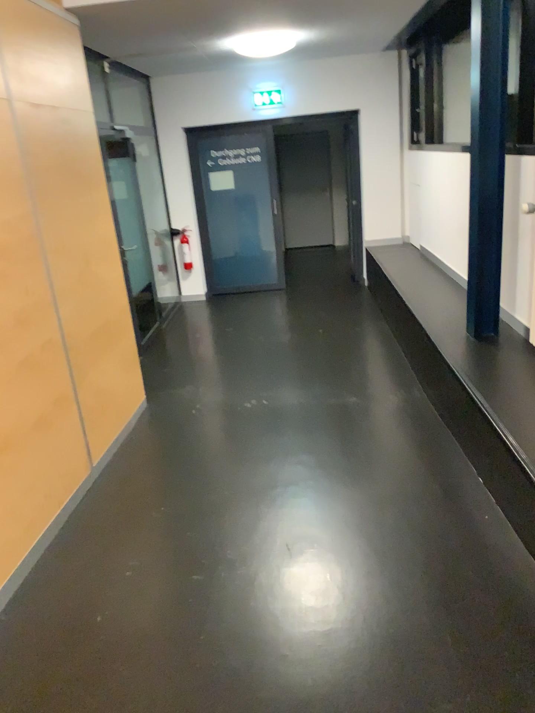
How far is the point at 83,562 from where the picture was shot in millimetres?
2498

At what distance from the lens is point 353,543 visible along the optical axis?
8.11 feet

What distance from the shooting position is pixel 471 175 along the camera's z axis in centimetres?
348

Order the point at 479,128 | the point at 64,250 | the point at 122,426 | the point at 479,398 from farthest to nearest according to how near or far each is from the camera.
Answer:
the point at 122,426
the point at 479,128
the point at 64,250
the point at 479,398

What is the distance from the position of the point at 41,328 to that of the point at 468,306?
8.28 ft

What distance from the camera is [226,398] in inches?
172

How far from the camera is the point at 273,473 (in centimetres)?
318

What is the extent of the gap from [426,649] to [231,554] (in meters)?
0.90

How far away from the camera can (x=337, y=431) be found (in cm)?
363

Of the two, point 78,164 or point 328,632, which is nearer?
point 328,632

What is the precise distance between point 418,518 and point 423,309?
2262mm

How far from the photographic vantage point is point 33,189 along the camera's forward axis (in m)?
2.77

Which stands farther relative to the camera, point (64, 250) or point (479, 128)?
point (479, 128)

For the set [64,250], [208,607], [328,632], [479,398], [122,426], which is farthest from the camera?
[122,426]

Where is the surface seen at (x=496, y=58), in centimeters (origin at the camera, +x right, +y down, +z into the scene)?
(126, -159, 324)

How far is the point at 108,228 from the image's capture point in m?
3.93

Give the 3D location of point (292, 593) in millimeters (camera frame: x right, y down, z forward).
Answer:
(98, 909, 2195)

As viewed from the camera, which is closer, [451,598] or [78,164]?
[451,598]

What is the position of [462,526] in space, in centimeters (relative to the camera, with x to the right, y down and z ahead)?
(84, 76, 252)

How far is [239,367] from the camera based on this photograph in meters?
5.00

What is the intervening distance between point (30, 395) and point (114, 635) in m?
1.09

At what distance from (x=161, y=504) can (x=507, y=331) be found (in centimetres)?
215

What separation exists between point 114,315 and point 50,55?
1.55m
